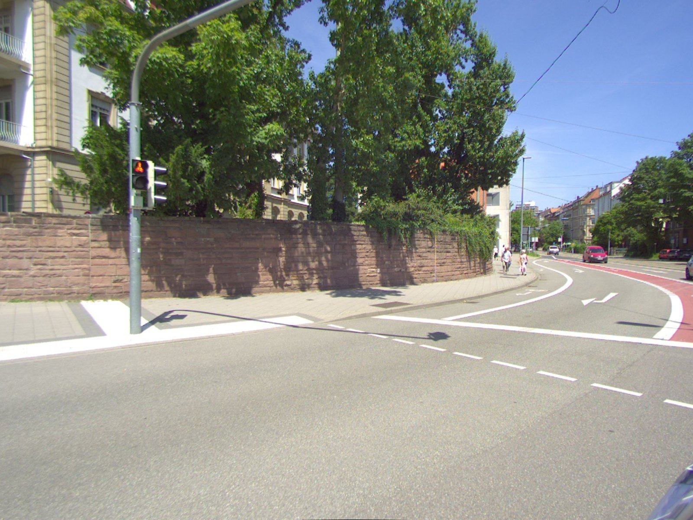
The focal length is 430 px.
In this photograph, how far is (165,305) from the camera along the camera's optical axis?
11271mm

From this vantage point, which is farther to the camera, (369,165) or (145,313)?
(369,165)

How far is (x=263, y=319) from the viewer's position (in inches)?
384

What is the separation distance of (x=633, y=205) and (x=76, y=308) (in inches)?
3003

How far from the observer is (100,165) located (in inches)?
495

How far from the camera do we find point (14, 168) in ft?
77.1

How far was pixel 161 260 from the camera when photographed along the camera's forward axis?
12.7 m

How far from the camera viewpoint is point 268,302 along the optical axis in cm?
1213

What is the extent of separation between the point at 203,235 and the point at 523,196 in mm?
27921

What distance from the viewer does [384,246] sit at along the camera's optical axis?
55.0 ft

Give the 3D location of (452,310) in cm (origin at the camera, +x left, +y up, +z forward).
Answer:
(-279, -127, 1128)

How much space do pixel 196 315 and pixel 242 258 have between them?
388cm

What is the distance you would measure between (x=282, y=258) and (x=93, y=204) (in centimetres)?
560

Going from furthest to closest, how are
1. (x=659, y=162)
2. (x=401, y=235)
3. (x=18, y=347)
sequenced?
(x=659, y=162), (x=401, y=235), (x=18, y=347)

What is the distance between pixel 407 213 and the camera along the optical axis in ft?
64.1

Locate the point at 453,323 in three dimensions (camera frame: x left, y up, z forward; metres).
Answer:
(-2.32, -1.32, 9.32)

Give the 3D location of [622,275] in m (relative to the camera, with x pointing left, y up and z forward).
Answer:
(-16.20, -0.88, 24.96)

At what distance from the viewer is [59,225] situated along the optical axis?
11830 millimetres

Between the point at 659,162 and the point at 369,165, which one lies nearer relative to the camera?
the point at 369,165

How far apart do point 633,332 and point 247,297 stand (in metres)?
9.68

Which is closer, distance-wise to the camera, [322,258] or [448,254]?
[322,258]

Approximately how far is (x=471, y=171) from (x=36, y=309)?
25.8 m

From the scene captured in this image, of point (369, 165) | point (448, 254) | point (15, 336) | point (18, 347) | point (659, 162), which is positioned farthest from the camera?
point (659, 162)
